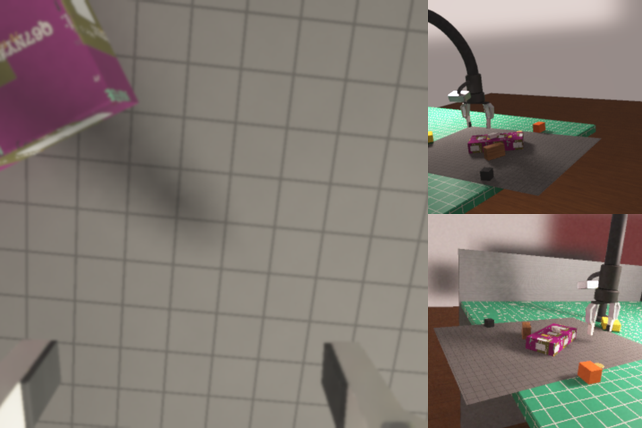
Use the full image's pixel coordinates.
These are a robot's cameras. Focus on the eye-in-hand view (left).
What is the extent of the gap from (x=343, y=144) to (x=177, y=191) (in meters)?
0.060

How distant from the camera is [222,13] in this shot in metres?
0.148

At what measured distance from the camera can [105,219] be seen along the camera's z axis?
165 mm

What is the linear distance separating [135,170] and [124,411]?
9.6 cm

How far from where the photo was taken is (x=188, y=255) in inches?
6.57

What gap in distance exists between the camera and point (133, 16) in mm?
149

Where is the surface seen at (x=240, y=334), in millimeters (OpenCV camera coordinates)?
(10, 46, 174)

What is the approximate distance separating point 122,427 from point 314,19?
0.551ft

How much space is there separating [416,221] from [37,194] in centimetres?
13.5

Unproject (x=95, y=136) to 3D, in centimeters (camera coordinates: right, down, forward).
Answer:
(-4.0, -2.7, 15.8)

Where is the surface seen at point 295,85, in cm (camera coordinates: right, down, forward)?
(2.7, -4.3, 15.2)

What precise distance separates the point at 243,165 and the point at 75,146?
58 millimetres

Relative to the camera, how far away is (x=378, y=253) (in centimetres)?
16.5

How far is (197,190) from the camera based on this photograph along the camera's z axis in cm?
16.1

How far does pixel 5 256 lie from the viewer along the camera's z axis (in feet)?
0.555

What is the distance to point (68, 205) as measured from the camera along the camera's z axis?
0.164m

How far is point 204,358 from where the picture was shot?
17.6 cm
